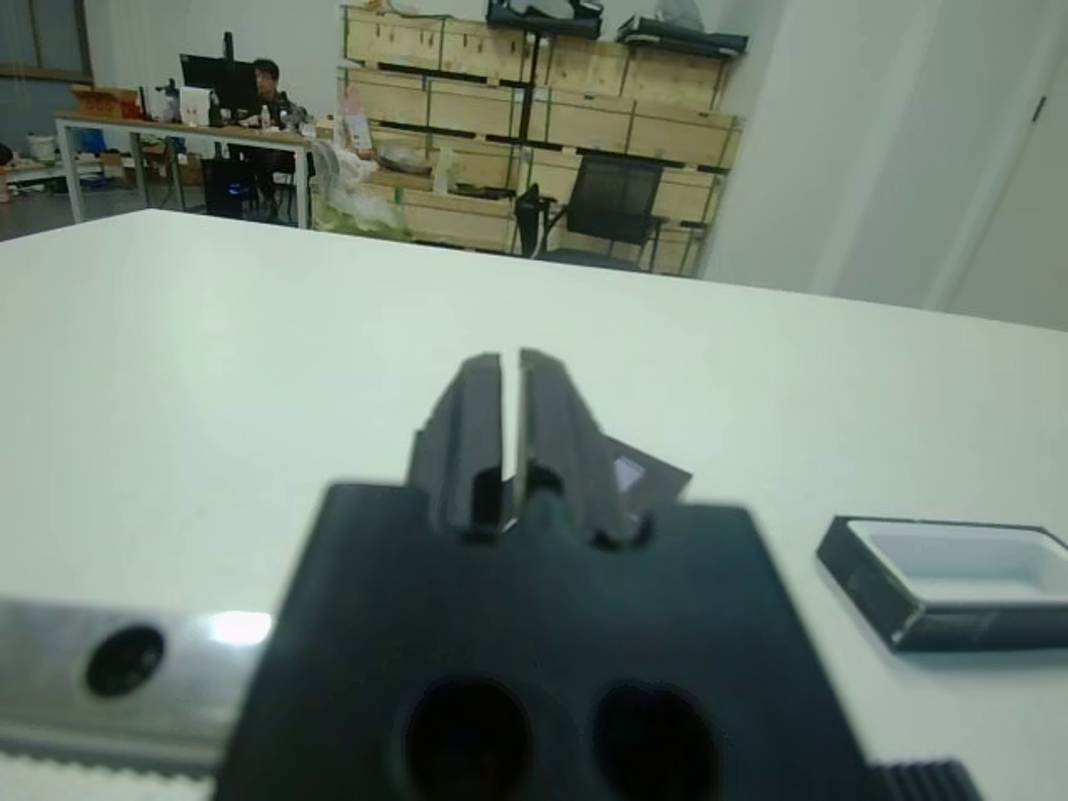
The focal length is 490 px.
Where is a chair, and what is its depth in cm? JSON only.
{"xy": [611, 209], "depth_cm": 214.2}
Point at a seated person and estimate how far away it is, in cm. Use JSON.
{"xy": [264, 84], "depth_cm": 322.7}
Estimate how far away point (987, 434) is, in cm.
33.8
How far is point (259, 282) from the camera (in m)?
0.46
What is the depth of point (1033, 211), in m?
1.62
